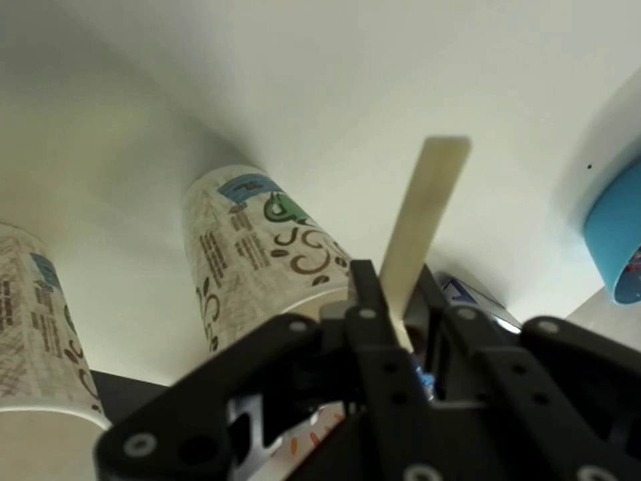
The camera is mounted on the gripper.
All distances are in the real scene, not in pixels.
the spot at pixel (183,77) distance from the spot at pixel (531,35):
212 millimeters
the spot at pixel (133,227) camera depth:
254 millimeters
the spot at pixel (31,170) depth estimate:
211 millimeters
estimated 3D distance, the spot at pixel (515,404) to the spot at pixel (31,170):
212 millimeters
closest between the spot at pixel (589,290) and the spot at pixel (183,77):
The spot at pixel (183,77)
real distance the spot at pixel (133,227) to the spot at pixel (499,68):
237 millimeters
